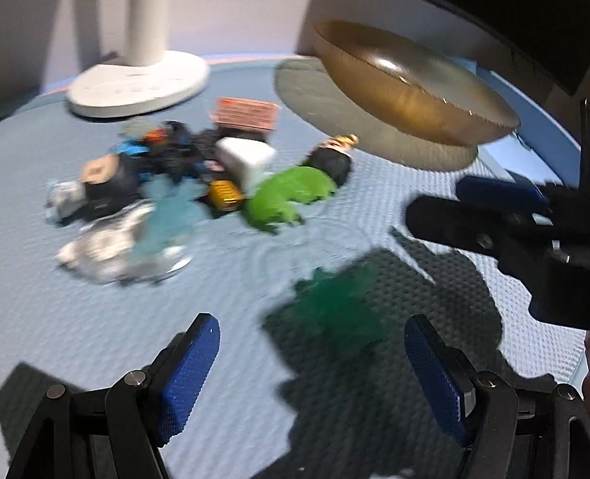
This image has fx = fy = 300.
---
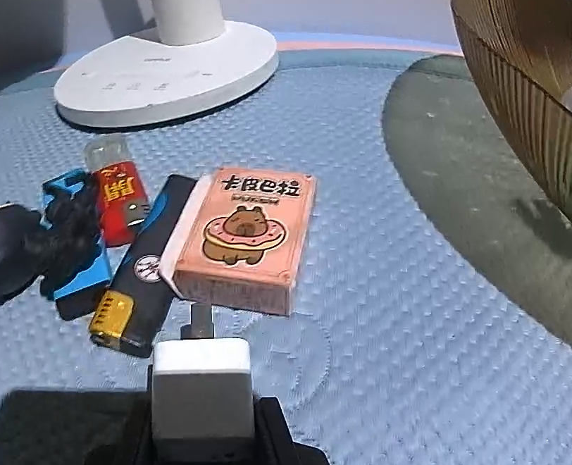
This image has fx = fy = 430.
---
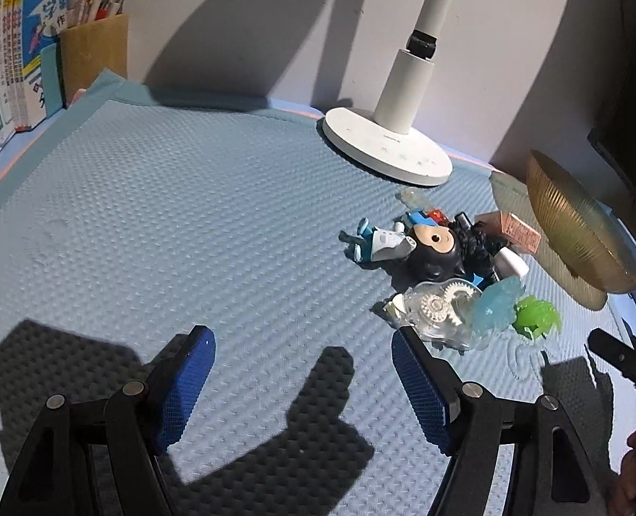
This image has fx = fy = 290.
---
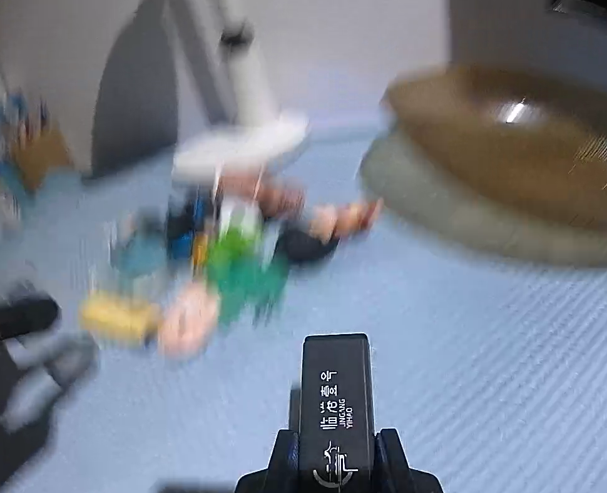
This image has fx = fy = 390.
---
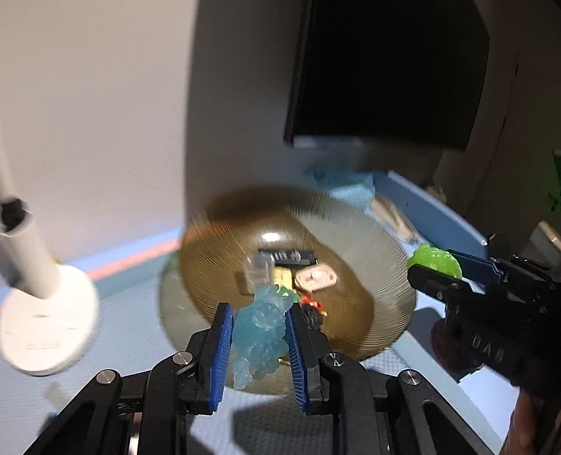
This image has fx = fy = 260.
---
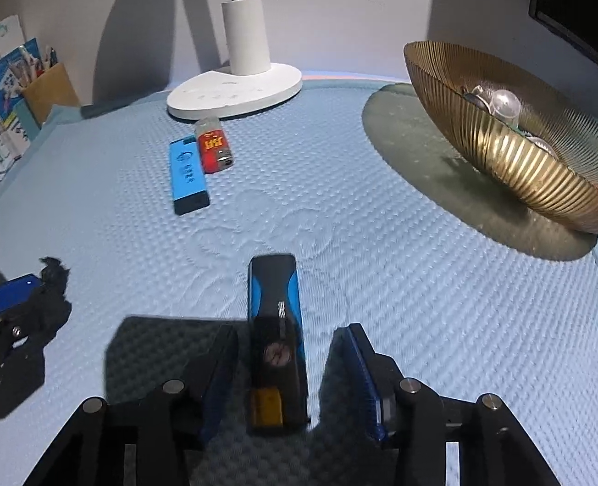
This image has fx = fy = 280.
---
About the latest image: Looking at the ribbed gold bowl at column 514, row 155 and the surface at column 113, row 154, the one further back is the surface at column 113, row 154.
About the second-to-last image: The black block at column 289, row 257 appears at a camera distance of 34 cm.
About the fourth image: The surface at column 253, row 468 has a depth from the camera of 14 cm.
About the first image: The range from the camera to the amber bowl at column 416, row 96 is 20 cm.
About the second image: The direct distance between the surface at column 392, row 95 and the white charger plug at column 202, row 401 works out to 21 cm.
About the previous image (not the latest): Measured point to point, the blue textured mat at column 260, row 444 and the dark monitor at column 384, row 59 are 48 cm apart.
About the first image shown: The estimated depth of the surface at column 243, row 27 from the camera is 34 cm.
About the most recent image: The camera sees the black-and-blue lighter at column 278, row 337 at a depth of 11 cm.
